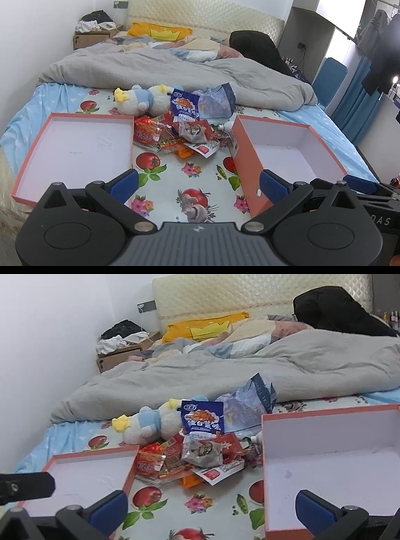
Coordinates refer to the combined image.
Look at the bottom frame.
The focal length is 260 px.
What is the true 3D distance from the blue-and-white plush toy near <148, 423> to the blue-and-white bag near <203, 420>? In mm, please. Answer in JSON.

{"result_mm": 149}

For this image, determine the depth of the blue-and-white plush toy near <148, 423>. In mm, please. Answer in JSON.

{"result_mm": 691}

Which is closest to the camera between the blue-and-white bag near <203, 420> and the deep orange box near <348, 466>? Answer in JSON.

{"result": "deep orange box"}

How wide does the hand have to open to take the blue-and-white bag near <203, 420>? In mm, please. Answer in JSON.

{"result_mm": 114}

